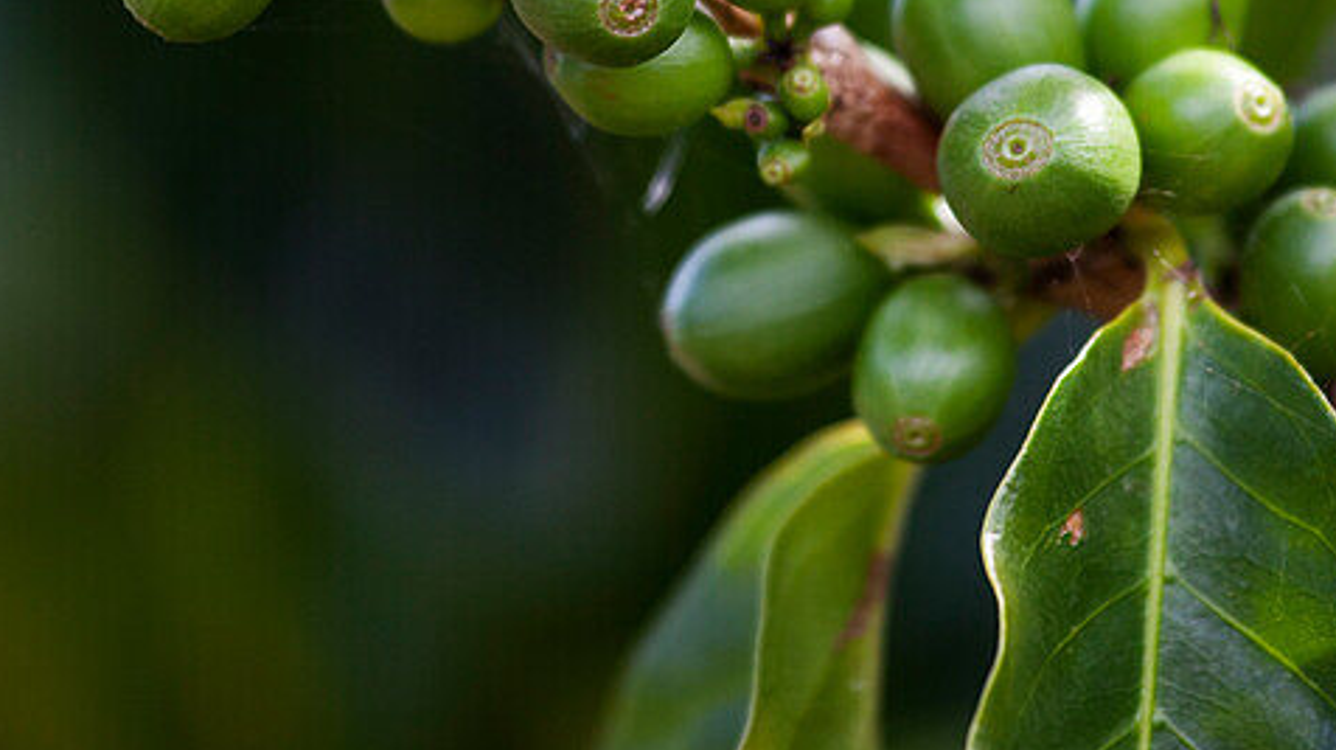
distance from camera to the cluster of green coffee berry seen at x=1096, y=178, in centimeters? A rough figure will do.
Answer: About 23 centimeters.
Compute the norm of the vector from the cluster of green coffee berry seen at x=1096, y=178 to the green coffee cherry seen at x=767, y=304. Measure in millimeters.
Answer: I'd say 28 millimeters.
